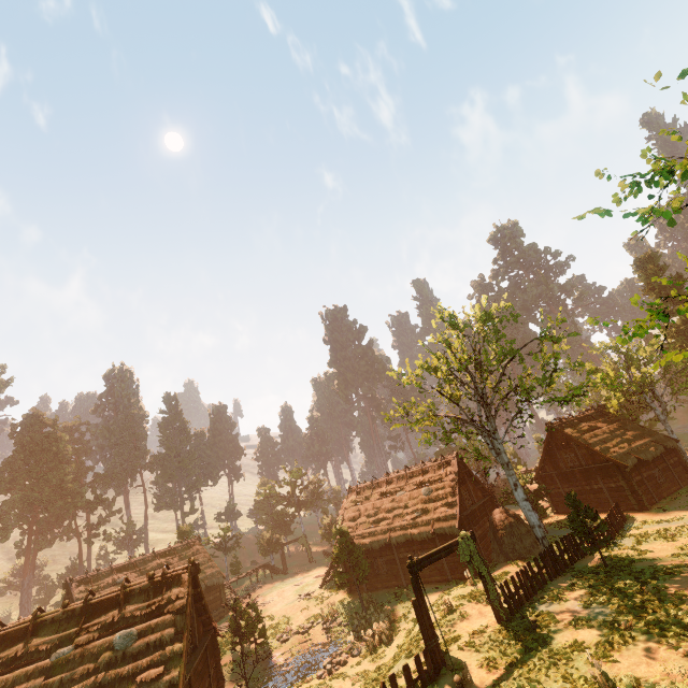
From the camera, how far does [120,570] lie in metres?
33.8

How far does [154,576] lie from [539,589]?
20005 mm

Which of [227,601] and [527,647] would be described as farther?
[227,601]

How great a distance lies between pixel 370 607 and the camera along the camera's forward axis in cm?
2458

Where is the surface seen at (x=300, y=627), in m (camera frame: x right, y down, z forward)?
(-3.44, 22.41, 27.22)

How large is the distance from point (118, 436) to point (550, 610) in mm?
77027

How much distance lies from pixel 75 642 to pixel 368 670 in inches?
569

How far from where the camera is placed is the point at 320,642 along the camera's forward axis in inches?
990

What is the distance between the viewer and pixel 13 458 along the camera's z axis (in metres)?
50.9

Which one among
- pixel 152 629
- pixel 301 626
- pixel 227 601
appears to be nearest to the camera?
pixel 152 629

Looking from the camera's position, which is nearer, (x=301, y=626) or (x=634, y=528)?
(x=634, y=528)

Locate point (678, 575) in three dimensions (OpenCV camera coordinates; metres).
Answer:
(14.21, 9.83, 14.60)

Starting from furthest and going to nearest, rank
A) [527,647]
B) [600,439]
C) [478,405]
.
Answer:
[600,439], [478,405], [527,647]

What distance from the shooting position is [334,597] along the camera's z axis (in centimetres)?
3019

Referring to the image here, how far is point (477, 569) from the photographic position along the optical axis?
49.9 ft

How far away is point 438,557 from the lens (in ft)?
48.4

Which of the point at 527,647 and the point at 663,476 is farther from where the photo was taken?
the point at 663,476

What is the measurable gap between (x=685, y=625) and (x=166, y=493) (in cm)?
7679

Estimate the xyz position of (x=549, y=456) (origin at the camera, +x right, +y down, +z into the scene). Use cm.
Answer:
(1992, 1087, 3328)

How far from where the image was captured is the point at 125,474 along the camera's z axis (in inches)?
2682

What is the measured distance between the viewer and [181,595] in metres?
17.8

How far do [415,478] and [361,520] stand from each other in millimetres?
6185

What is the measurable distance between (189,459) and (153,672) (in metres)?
65.8
